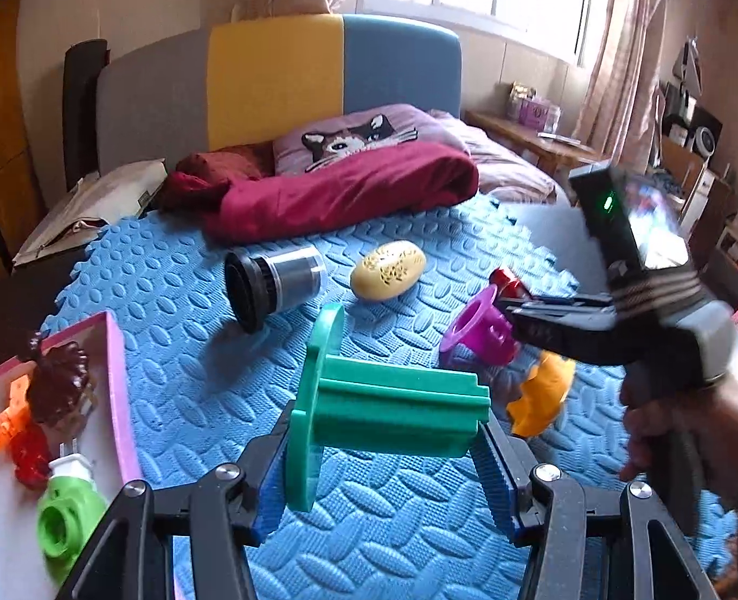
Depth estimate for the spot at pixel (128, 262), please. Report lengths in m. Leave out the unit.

0.290

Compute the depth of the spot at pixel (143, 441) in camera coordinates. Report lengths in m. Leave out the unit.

0.156

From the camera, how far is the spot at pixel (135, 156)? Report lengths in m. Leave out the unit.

0.711

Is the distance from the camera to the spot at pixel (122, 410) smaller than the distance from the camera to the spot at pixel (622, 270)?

no

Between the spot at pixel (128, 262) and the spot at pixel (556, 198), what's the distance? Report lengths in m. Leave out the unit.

0.728

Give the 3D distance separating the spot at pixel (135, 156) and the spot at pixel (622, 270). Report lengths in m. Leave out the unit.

1.060

